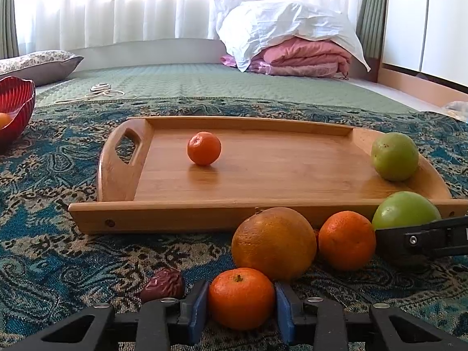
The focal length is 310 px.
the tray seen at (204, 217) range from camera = 22 cm
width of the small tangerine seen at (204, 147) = 3 cm
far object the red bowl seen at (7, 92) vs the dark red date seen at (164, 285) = the red bowl
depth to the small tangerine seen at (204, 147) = 30 cm
